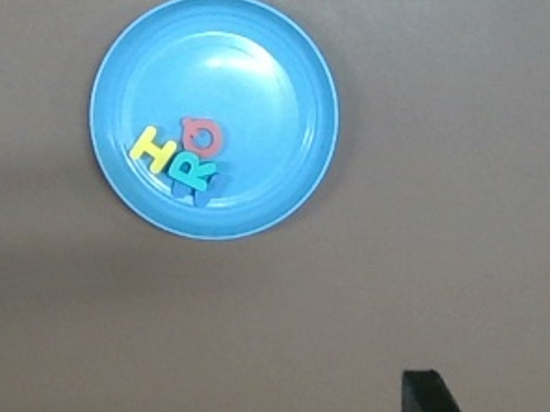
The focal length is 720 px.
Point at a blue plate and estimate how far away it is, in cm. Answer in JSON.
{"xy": [255, 71], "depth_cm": 58.8}
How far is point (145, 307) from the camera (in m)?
0.610
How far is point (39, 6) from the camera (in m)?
0.587
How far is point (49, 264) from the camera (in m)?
0.605
